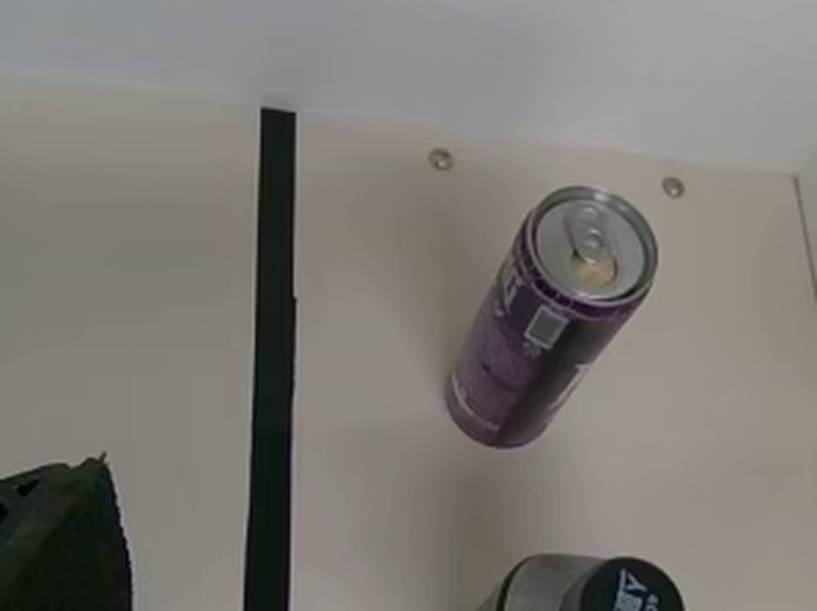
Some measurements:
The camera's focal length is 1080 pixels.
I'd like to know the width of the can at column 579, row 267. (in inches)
~2.0 inches.

